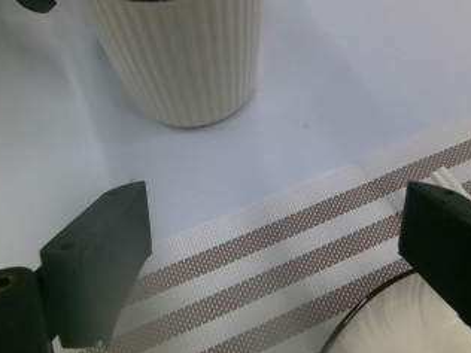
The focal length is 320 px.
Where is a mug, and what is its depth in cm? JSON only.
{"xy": [179, 60], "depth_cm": 14.7}
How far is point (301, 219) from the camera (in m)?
0.183
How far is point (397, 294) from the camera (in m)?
0.146
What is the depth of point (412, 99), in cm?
21.6
